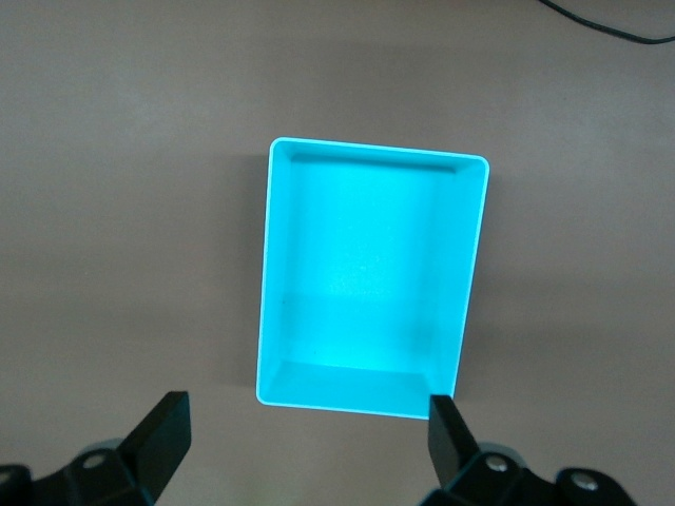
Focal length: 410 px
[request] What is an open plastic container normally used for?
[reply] Holding or storing things
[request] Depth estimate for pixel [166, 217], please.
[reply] Depth: 55.9 cm.
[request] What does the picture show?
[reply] An overhead view of an empty blue container on a plain surface, with black gripper fingers at the bottom edge.
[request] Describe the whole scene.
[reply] A bright blue rectangular container sits empty on a plain greyish-brown surface. Two black gripper fingers reach in from the bottom edge, one on the left and one on the right. A thin black cable crosses the top right corner.
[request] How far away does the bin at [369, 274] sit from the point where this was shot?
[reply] 56.5 cm from the camera.
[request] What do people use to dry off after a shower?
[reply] A towel
